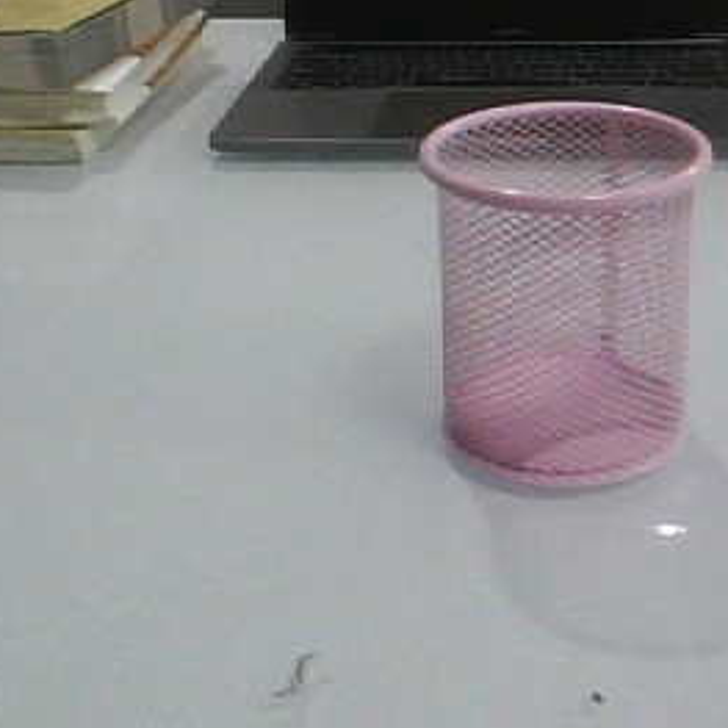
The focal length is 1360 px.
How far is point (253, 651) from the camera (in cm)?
35.7
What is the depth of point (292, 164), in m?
0.69
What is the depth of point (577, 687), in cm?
34.5
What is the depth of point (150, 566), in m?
0.39
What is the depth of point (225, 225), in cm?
62.8
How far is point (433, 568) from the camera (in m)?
0.39
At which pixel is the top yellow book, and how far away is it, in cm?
(59, 20), 71.9 cm
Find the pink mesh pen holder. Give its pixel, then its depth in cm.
(568, 228), 38.5 cm
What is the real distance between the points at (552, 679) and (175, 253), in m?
0.32
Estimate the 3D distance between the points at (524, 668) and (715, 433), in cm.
13.1
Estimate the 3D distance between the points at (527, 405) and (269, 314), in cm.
16.9
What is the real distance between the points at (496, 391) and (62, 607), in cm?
13.6
